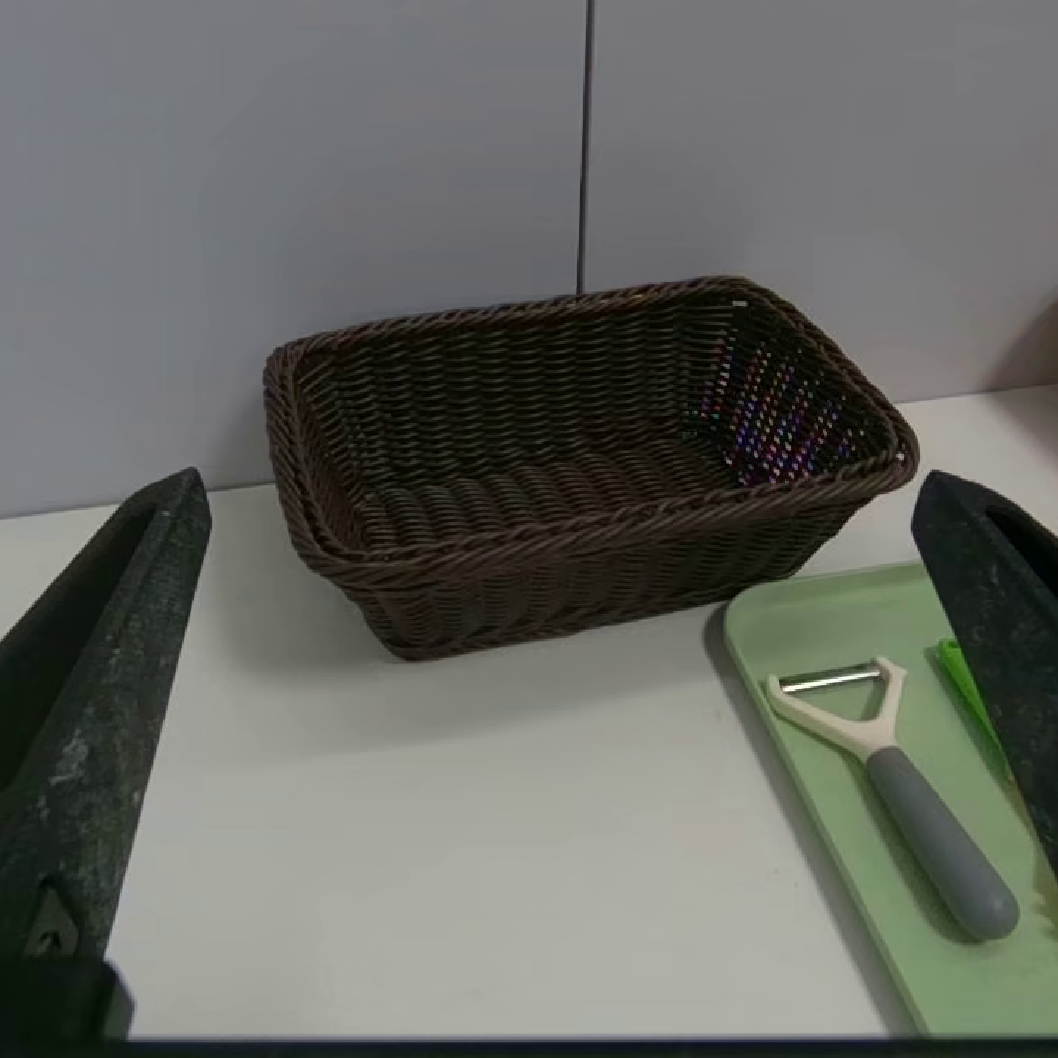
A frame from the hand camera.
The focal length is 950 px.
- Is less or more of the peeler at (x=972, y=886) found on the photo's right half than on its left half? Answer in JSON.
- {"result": "more"}
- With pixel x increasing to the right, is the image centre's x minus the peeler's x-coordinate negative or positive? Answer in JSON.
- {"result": "negative"}
